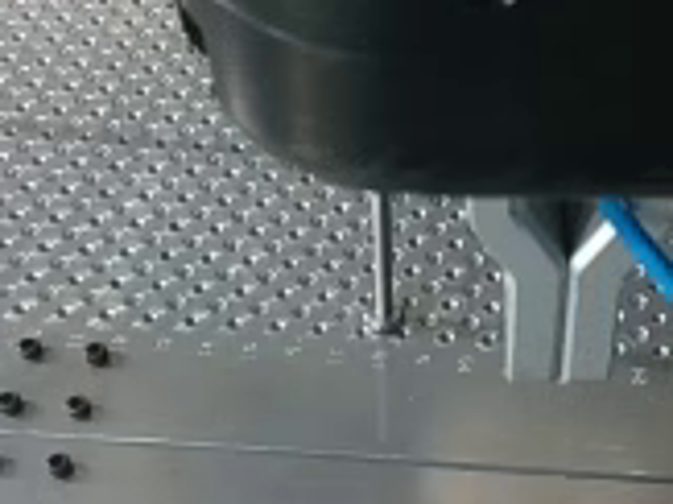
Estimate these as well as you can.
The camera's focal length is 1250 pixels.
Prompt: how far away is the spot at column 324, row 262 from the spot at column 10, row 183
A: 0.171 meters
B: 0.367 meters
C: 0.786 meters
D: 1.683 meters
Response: A

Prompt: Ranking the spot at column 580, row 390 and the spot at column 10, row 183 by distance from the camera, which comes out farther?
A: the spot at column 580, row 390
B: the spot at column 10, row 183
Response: B

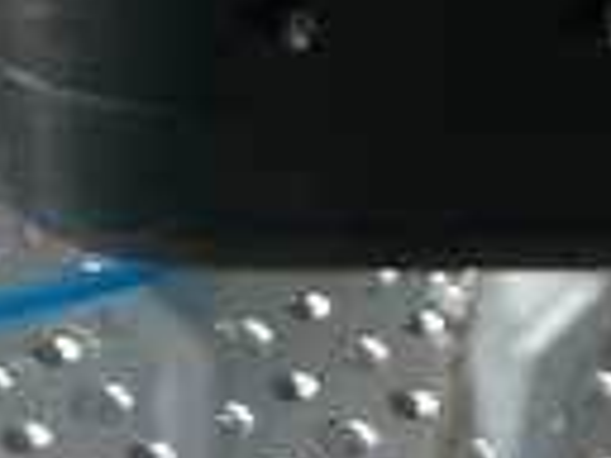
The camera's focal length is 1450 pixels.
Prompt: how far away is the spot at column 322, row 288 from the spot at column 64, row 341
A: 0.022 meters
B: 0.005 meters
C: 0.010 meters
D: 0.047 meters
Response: D

